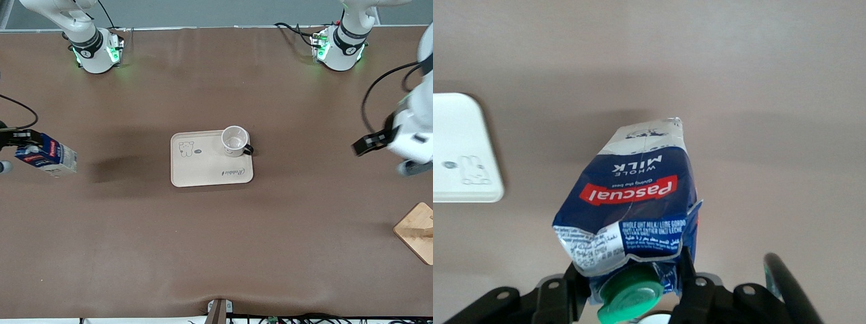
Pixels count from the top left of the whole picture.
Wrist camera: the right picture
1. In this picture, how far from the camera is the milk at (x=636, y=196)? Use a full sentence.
The milk at (x=636, y=196) is at a depth of 14.2 cm.
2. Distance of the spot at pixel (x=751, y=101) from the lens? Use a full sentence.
Seen from the camera, the spot at pixel (x=751, y=101) lies at a depth of 43.1 cm.
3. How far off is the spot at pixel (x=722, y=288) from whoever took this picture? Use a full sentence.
The spot at pixel (x=722, y=288) has a depth from the camera of 11.6 cm.
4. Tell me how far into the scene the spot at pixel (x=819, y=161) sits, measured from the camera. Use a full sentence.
Seen from the camera, the spot at pixel (x=819, y=161) lies at a depth of 46.3 cm.
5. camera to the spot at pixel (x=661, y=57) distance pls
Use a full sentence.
The camera sees the spot at pixel (x=661, y=57) at a depth of 41.4 cm.
